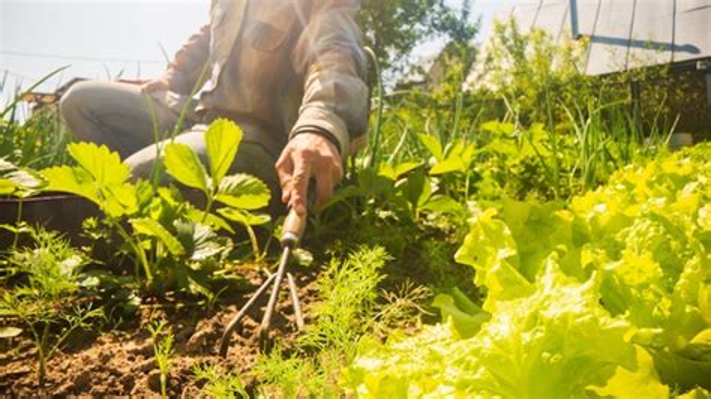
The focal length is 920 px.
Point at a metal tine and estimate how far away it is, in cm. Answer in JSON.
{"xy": [240, 315], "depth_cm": 106.6}
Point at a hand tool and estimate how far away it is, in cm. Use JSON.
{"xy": [276, 279], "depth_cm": 110.6}
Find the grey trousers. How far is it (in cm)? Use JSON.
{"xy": [150, 131], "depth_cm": 220.5}
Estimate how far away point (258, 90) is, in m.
1.85
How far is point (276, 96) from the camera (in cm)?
187.2
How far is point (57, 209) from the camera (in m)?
1.42
